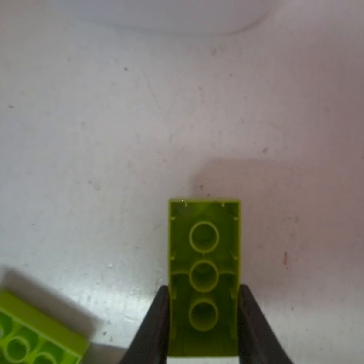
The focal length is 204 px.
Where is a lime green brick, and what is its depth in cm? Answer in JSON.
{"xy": [205, 240], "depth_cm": 9.1}
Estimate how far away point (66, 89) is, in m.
0.12
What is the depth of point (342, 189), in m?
0.12
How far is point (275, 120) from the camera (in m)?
0.12
